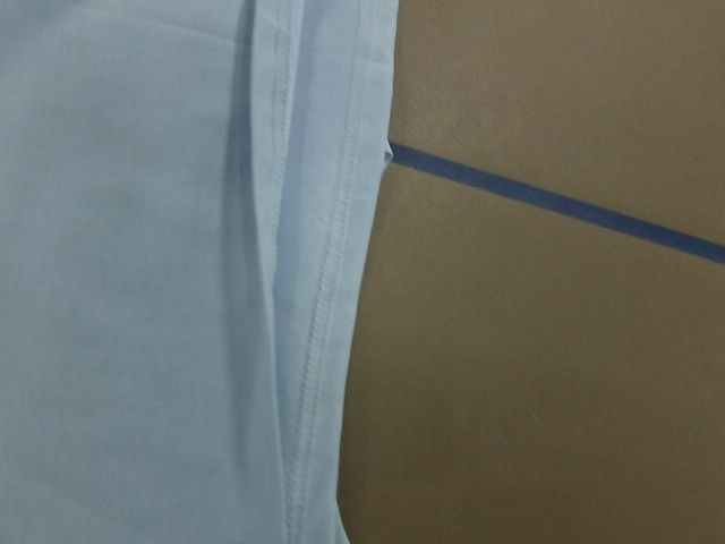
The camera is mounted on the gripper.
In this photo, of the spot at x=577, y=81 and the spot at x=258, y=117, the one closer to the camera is the spot at x=258, y=117.
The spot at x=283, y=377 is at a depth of 20cm.
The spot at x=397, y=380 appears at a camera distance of 21cm.
